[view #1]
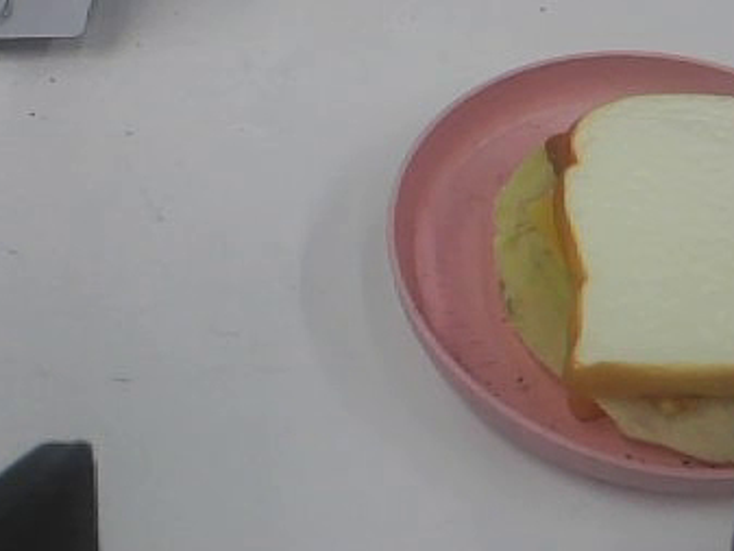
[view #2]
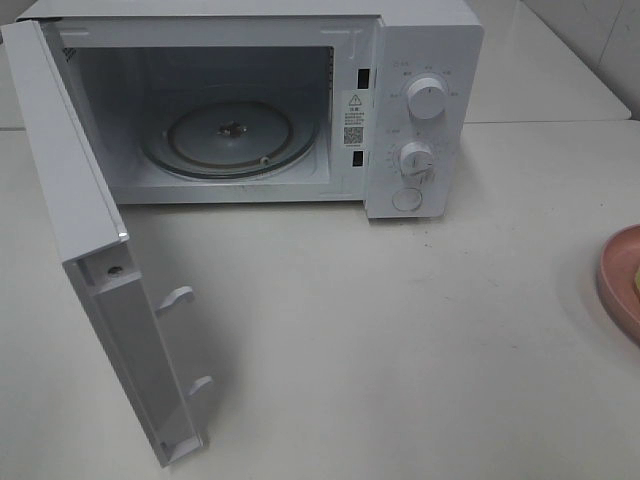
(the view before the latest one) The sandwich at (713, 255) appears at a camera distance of 37.5 cm.
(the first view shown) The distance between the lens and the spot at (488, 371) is 40.6 cm.
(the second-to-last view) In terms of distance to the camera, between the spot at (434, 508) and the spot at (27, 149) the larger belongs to the spot at (27, 149).
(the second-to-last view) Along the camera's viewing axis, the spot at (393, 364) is 41.2 cm out.
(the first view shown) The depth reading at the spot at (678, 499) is 37.3 cm.
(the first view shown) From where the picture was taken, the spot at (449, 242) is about 43.7 cm away.
